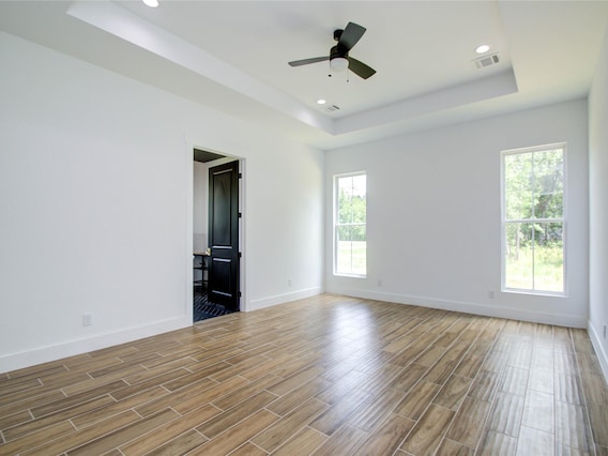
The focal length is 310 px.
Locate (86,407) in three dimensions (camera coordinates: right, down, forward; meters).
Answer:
(-1.53, 1.26, 2.23)

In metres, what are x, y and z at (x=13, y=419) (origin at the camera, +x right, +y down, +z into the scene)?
(-1.92, 1.26, 2.10)

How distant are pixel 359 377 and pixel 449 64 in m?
3.64

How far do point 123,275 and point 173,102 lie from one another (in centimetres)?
221

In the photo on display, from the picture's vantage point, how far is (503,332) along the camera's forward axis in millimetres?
3804

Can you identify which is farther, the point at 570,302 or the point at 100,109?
the point at 570,302

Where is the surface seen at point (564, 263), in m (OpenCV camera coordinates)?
(3.46, 0.47, 4.08)

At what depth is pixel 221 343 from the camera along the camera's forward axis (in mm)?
3510

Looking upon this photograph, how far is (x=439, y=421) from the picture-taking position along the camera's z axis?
201cm

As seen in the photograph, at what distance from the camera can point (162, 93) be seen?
3869 millimetres

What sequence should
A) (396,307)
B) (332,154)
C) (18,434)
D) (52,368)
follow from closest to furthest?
(18,434)
(52,368)
(396,307)
(332,154)

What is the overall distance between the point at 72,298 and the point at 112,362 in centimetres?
77

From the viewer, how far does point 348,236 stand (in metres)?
6.34

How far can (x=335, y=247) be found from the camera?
255 inches

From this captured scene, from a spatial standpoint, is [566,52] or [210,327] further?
[210,327]

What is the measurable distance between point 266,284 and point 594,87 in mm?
4922

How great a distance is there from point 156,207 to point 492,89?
4506 millimetres

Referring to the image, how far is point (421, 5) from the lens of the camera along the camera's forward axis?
277 cm

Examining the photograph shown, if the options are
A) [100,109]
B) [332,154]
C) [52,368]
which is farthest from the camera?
[332,154]

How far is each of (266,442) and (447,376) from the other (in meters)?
1.67

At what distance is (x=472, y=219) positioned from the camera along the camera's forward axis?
476 centimetres

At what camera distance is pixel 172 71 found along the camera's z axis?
11.1 feet
